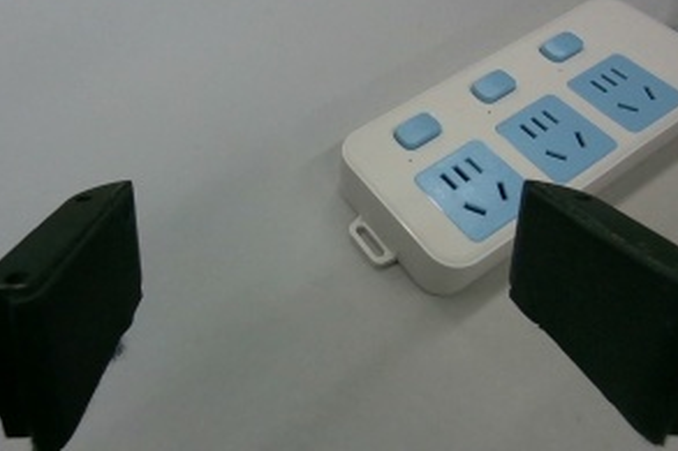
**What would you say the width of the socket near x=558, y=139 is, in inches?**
Around 1.3 in.

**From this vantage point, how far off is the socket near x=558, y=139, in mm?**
Around 198 mm.

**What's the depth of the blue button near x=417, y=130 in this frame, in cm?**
Around 20.4 cm.

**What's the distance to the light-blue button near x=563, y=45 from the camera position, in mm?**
Around 224 mm.

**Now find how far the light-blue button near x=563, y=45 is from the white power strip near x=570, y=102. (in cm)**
Around 3.3 cm.

